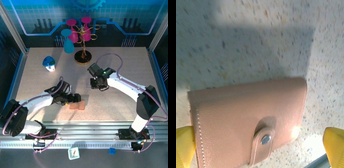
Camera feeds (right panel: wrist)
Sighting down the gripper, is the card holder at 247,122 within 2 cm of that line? yes
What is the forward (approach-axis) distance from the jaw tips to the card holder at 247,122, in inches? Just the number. 0.5
